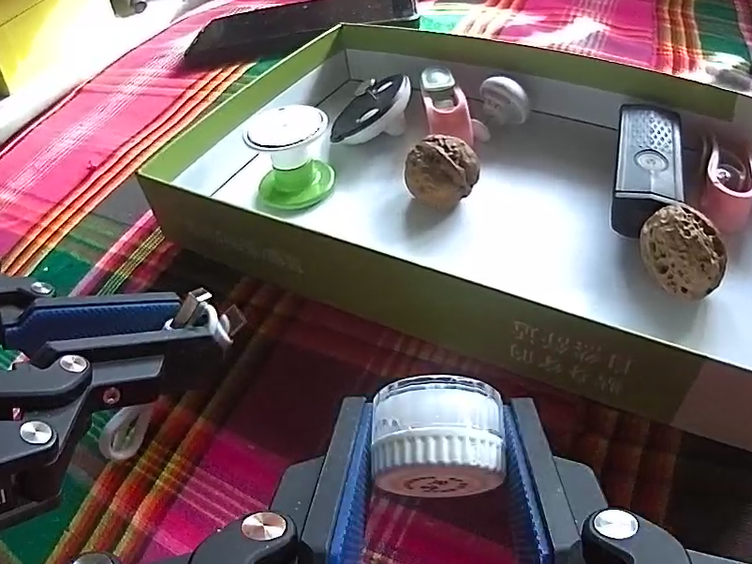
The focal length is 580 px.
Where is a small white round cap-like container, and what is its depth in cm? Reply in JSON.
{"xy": [434, 436], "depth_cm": 10.3}
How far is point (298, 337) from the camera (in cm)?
18.8
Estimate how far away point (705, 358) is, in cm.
12.9
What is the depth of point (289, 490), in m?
0.088
